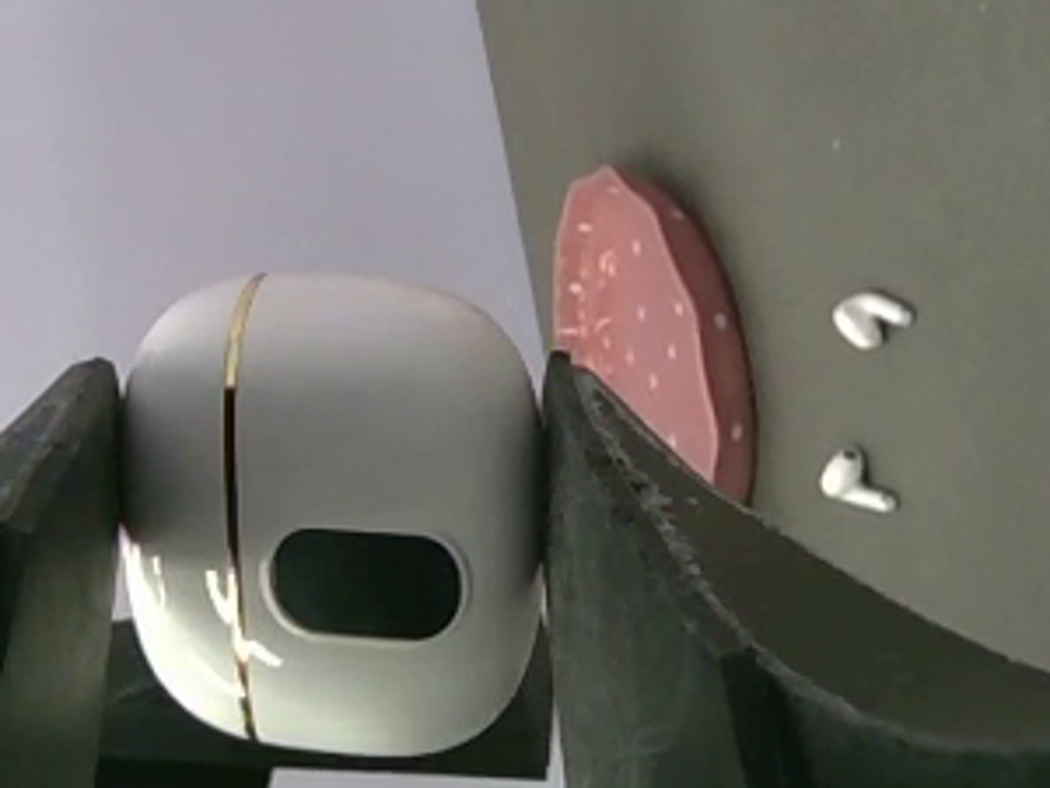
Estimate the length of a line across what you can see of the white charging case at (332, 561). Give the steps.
Real span: about 5.0 cm
Endpoints: (332, 278), (332, 751)
Apparent span = 751 - 278 = 473 px
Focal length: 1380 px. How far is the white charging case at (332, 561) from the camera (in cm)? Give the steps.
Distance = focal length * real span / apparent span = 1380 * 5.0 / 473 = 14.6 cm
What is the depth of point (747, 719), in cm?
7.0
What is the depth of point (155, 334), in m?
0.145
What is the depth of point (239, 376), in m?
0.138
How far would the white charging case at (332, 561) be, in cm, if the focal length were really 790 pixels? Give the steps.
Distance = focal length * real span / apparent span = 790 * 5.0 / 473 = 8.4 cm
